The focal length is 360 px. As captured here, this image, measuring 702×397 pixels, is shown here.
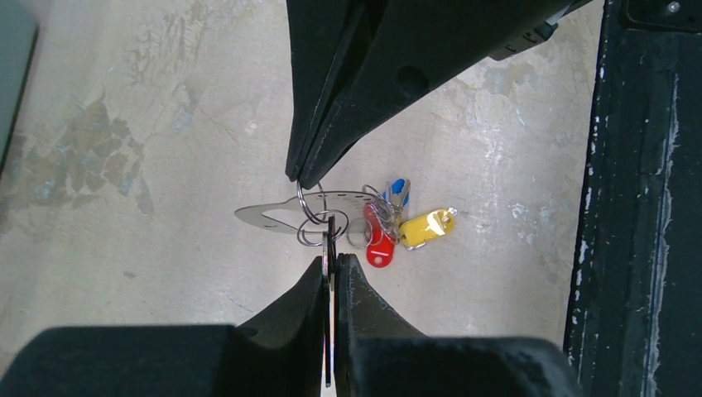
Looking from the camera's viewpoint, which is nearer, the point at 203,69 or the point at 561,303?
the point at 561,303

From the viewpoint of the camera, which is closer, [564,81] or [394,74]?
[394,74]

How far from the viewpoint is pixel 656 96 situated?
30.6 cm

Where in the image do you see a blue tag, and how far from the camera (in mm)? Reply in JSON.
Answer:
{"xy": [400, 189], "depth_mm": 304}

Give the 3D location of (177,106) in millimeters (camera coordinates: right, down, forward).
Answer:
(-160, -85, 315)

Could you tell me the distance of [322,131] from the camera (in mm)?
106

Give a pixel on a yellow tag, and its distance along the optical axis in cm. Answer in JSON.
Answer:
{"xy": [427, 227], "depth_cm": 29.9}

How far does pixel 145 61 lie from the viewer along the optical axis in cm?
31.9

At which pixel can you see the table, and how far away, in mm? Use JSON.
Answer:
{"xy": [124, 124], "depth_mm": 314}

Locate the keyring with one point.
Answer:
[264, 217]

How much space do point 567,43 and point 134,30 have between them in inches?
15.53

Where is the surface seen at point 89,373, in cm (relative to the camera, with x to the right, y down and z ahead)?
(-2.3, 1.5, 3.0)

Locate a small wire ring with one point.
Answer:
(311,203)

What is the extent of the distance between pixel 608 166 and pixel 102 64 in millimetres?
458

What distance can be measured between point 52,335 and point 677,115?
415 mm

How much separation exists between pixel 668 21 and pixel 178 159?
449mm

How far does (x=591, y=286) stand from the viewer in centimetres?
29.3

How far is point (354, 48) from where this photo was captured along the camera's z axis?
0.261 ft

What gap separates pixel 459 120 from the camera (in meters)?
0.311

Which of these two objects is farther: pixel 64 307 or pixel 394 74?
pixel 64 307

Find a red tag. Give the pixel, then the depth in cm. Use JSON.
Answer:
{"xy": [379, 251], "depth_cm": 29.5}

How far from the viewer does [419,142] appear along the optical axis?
12.17 inches

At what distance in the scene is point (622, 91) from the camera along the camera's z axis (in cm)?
30.9
